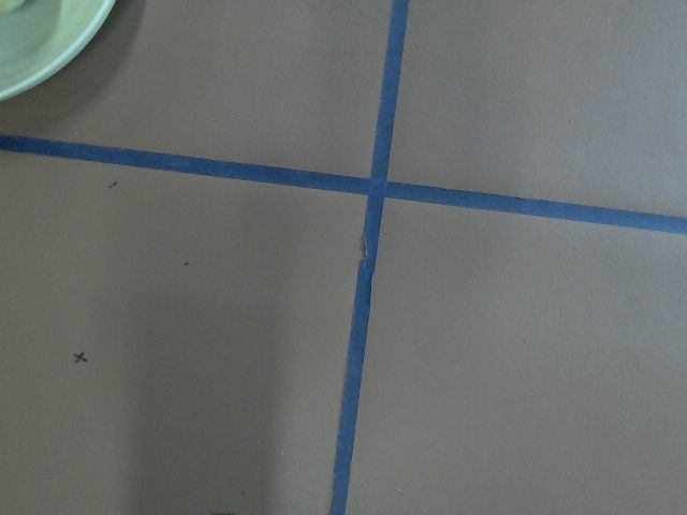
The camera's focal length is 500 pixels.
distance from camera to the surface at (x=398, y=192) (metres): 0.307
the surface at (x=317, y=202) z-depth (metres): 0.305
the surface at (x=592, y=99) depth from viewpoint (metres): 0.309
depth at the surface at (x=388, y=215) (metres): 0.306
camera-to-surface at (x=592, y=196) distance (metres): 0.309
